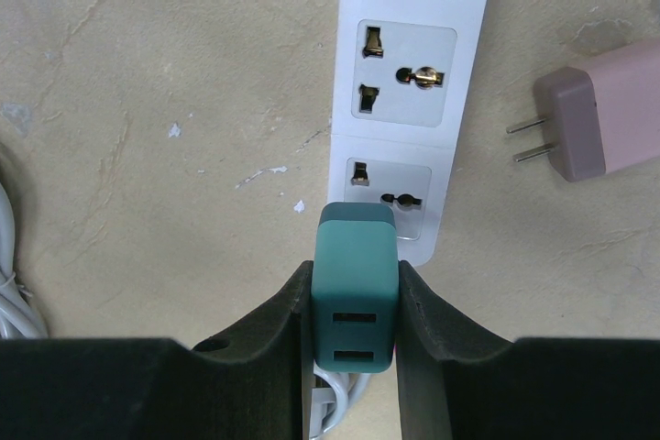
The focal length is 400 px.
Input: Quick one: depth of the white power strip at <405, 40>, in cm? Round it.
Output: 14 centimeters
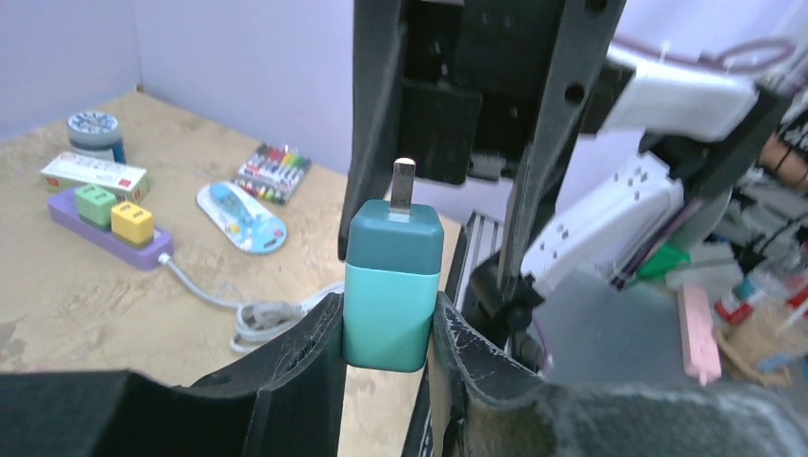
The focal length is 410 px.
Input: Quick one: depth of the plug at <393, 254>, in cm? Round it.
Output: 11 centimeters
